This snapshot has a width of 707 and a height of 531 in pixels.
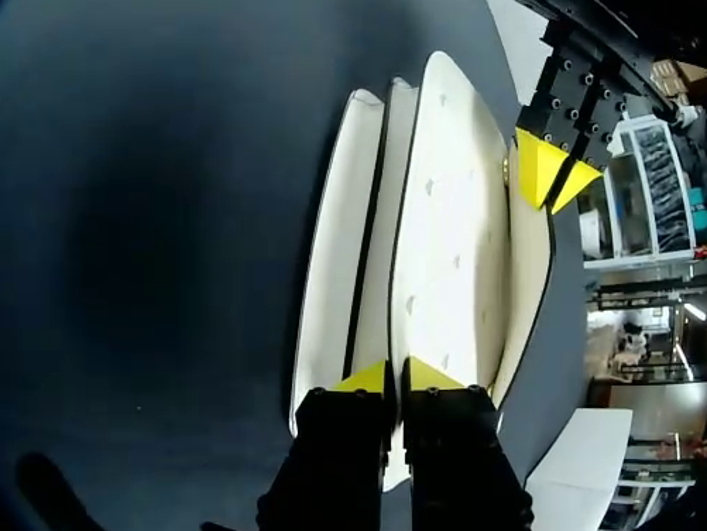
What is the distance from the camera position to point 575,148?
124mm

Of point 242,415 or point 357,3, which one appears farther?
point 357,3

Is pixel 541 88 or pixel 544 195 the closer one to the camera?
pixel 541 88

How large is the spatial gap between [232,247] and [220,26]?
0.431ft

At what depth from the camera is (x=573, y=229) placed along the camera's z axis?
18.93 inches

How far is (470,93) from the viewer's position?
0.156m

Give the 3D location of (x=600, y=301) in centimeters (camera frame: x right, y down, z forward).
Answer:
(191.1, 32.0, 174.8)

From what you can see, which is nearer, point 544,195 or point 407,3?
point 544,195

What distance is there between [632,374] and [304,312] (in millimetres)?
4399

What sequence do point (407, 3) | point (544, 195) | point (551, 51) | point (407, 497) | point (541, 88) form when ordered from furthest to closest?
point (551, 51) > point (407, 3) > point (407, 497) > point (544, 195) > point (541, 88)

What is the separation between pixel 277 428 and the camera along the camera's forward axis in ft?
0.436

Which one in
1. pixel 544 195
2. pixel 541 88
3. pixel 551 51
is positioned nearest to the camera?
pixel 541 88

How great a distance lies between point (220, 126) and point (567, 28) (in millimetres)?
181

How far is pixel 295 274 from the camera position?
14.8 cm

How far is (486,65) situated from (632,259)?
2153 millimetres

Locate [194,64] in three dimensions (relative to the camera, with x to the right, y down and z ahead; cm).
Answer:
(-8.9, -10.2, 11.5)

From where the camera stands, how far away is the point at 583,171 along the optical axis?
12.6 centimetres

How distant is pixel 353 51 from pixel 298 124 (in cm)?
8.5

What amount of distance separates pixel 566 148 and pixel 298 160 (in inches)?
5.60

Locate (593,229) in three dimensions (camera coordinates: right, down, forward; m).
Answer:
(1.890, -0.266, 1.805)

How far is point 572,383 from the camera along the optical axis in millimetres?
444

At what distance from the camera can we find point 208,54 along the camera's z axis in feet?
0.389

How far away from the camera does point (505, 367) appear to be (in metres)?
0.163
